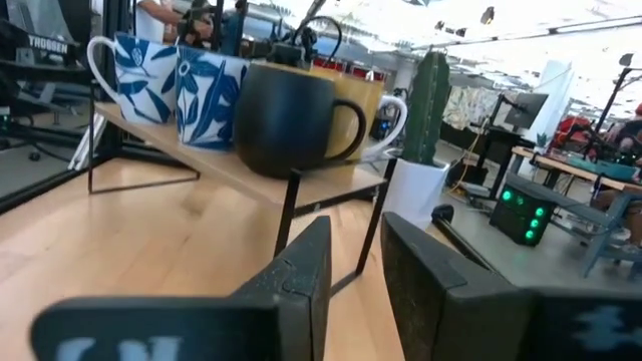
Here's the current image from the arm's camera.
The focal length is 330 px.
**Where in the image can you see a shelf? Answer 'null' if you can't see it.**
x=198, y=154

